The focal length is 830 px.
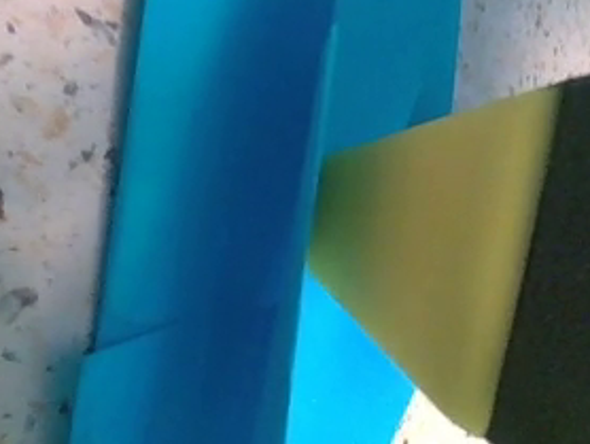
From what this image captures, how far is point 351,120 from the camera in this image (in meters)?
0.145

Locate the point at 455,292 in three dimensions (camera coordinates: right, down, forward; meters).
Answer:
(0.016, 0.007, 0.089)

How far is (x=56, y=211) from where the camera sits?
0.320ft

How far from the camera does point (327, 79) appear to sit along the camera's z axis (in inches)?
5.21

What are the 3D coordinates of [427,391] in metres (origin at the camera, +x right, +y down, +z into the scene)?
(0.014, 0.018, 0.091)

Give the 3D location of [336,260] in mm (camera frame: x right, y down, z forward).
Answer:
(5, 5, 110)

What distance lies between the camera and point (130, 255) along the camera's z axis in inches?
4.18

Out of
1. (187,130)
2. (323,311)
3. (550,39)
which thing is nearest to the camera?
(187,130)

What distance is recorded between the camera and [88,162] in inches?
3.98

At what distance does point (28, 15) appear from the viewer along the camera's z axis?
3.63 inches

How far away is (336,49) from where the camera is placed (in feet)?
0.455

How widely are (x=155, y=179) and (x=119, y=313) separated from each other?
0.060 feet

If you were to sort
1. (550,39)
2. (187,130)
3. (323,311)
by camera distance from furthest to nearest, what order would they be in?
(550,39) > (323,311) > (187,130)

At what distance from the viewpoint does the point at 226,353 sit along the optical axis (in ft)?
0.401

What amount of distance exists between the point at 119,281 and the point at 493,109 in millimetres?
50

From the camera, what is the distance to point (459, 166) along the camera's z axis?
9.0 cm

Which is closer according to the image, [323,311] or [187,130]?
[187,130]

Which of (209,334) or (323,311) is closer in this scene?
(209,334)

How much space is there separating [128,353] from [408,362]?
37mm

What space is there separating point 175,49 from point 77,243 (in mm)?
30

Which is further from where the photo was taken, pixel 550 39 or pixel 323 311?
pixel 550 39
